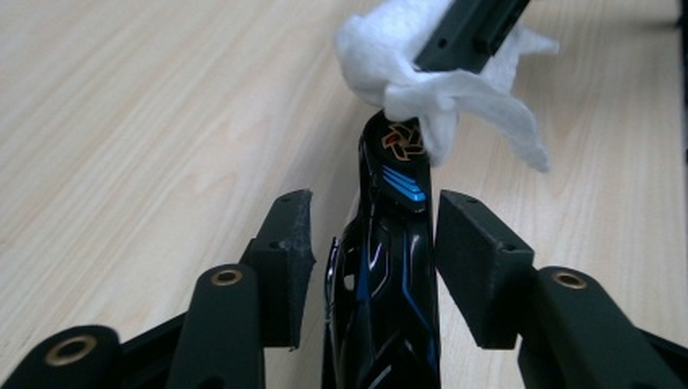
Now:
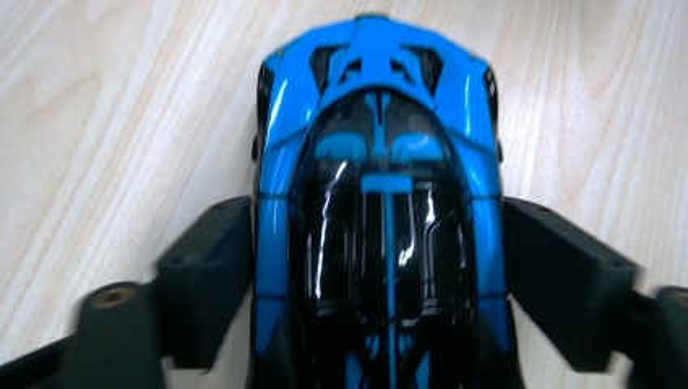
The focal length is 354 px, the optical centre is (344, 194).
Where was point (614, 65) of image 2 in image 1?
[566, 177]
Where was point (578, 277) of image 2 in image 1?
on the gripper
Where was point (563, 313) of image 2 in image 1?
on the gripper
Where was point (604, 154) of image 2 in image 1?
[563, 235]
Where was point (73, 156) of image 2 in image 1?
[219, 225]
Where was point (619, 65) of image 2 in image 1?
[570, 177]
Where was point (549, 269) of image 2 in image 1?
on the gripper
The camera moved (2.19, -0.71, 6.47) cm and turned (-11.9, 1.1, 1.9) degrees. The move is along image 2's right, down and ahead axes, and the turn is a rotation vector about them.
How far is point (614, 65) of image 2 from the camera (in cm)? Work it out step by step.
In image 1: (566, 177)
Lens distortion: small
Without the rotation = (566, 177) rotated by (11.9, -1.1, -1.9) degrees = (562, 95)
Parallax in x = 562 - 614 = -52 px
Pixels from centre = 562 - 344 = 218 px
Depth = (focal length · move right - pixels from centre · move ahead) / parallax = (354 · 2.19 - 218 · 6.47) / (-52) = (775.26 - 1410.46) / (-52) = -635.2 / (-52) = 12.2 cm
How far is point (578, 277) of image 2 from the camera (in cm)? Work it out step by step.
In image 1: it moves with the camera, so can't triangulate
Estimated depth ≈ 6.6 cm
